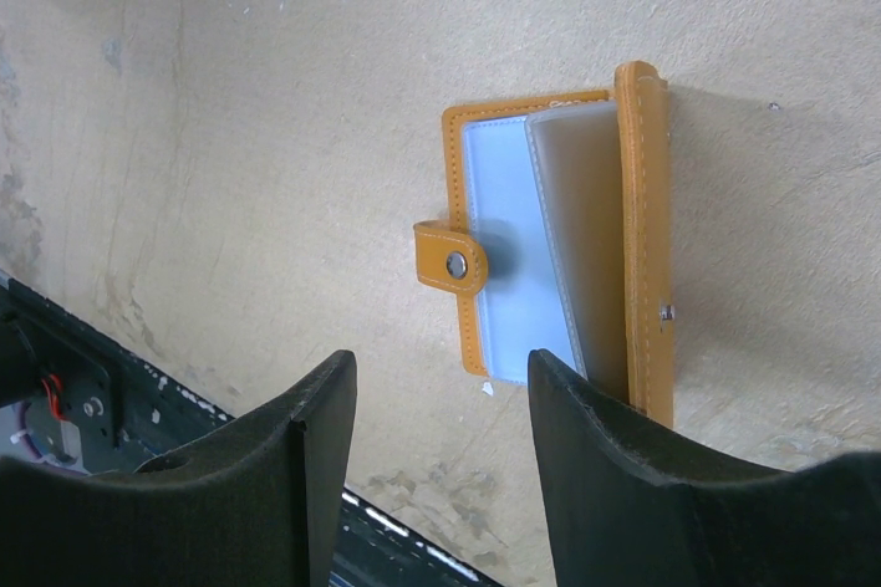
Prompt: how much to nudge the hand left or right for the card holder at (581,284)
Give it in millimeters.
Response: Right 34 mm.

